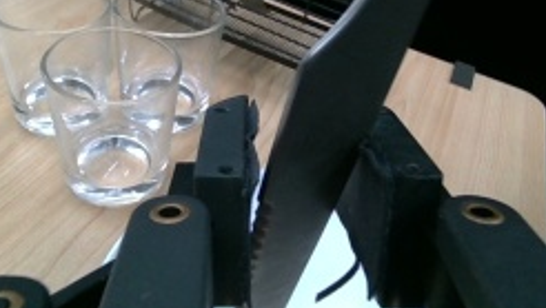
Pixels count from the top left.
<question>i need the depth for the spot at pixel column 258, row 78</question>
<answer>414 mm</answer>
<question>The spot at pixel column 307, row 80: less than 200 mm from camera?</question>
<answer>yes</answer>
<question>Between the spot at pixel column 362, row 125 and the spot at pixel column 129, row 255, which is further from where the shot was taken?</question>
<answer>the spot at pixel column 362, row 125</answer>
<question>Work out how far the spot at pixel column 376, row 278 is from the camera's viewpoint.</question>
<answer>82 mm</answer>
<question>Find the depth of the spot at pixel column 52, row 258.</question>
<answer>259 mm</answer>
<question>What is the distance between the camera and the spot at pixel column 3, row 244?</question>
<answer>259 mm</answer>
